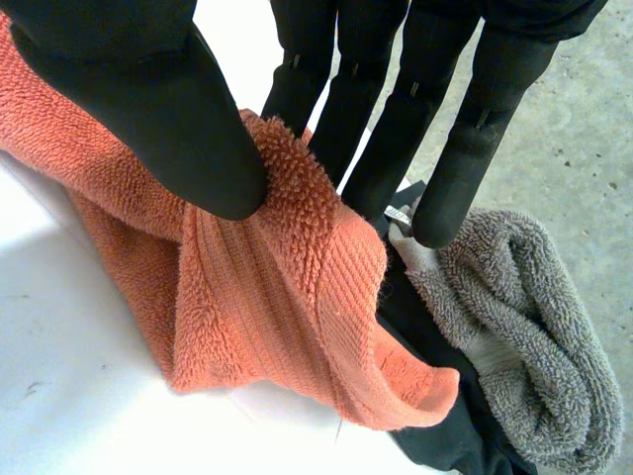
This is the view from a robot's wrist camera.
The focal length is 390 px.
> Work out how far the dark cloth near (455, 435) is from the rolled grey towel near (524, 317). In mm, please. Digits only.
91
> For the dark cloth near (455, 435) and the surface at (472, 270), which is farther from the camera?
dark cloth near (455, 435)
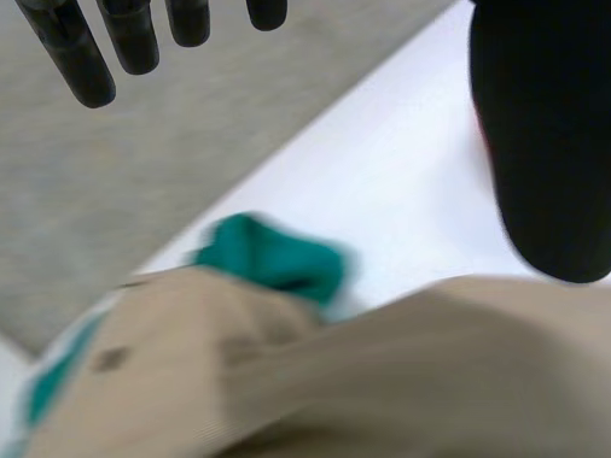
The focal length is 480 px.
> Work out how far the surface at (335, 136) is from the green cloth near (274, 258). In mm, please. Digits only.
289
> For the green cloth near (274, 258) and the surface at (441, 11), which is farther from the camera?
surface at (441, 11)
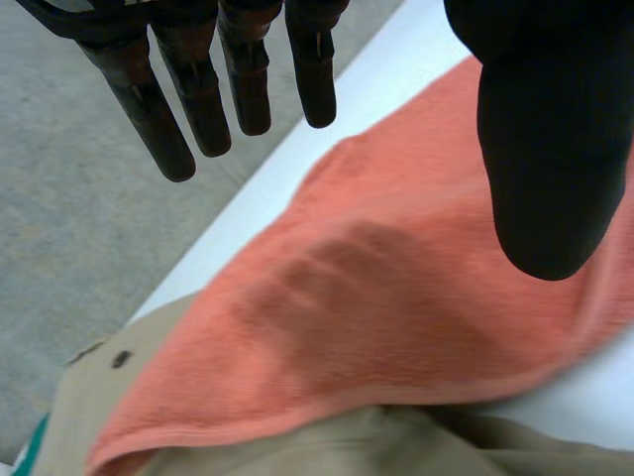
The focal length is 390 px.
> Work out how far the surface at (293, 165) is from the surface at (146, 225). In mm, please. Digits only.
267
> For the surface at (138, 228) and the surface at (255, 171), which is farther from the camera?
surface at (255, 171)
